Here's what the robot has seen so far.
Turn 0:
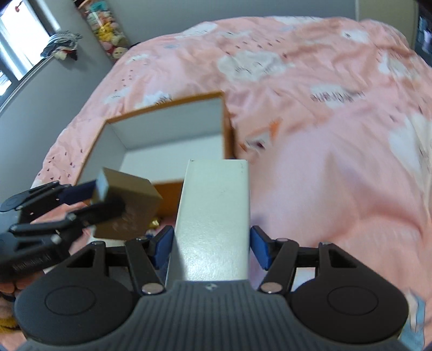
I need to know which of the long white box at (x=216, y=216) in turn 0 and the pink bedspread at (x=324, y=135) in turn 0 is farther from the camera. the pink bedspread
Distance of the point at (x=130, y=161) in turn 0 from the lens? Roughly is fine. about 49 centimeters
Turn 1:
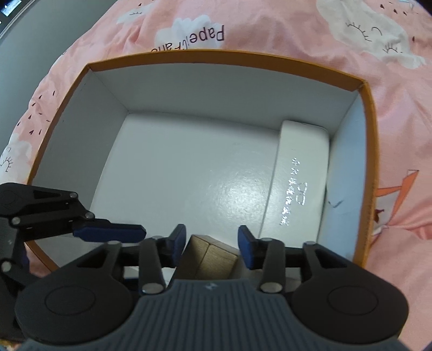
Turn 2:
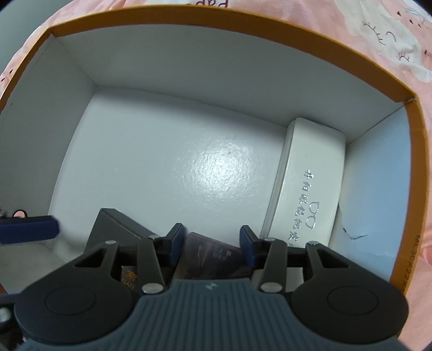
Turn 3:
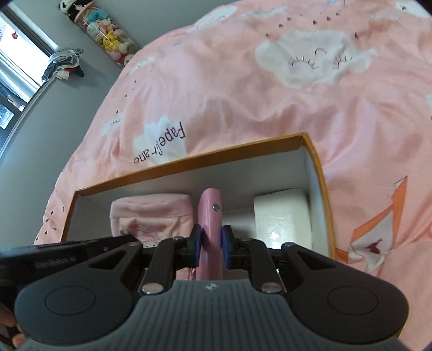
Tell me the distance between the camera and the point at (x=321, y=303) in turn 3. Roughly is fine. about 5 centimeters
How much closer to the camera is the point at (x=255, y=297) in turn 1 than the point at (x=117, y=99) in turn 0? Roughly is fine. 64 centimeters
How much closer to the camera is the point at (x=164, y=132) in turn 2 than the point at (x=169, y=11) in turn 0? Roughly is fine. 120 centimeters
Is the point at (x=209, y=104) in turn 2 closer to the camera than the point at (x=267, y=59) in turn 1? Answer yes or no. no
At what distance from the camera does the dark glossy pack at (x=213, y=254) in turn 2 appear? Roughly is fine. about 14 centimeters
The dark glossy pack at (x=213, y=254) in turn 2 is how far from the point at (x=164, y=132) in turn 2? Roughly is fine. about 12 centimeters
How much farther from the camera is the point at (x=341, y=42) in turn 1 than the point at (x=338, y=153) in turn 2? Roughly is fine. 6 centimeters
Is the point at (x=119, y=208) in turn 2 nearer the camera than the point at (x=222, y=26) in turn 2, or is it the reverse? the point at (x=222, y=26) in turn 2
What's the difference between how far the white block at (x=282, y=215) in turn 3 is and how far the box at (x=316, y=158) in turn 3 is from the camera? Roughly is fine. about 7 centimeters
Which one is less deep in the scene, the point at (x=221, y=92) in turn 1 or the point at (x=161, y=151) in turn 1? the point at (x=221, y=92) in turn 1
